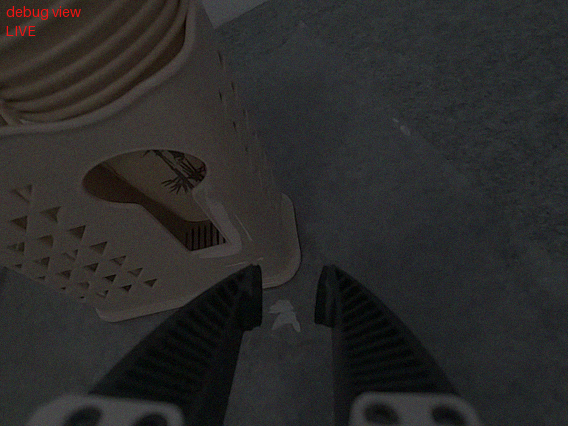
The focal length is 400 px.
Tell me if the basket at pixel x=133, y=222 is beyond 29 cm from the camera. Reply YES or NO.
NO.
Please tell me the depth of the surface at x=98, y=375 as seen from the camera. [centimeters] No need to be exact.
26 cm.
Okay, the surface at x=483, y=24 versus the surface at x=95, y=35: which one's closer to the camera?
The surface at x=95, y=35.
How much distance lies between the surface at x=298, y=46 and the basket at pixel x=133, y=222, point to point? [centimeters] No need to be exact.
28 cm.
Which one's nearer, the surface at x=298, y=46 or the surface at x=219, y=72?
The surface at x=219, y=72.
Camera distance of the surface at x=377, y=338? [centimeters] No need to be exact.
10 cm.
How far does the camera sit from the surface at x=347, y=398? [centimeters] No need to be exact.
8 cm.
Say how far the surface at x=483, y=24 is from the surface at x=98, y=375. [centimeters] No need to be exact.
40 cm.
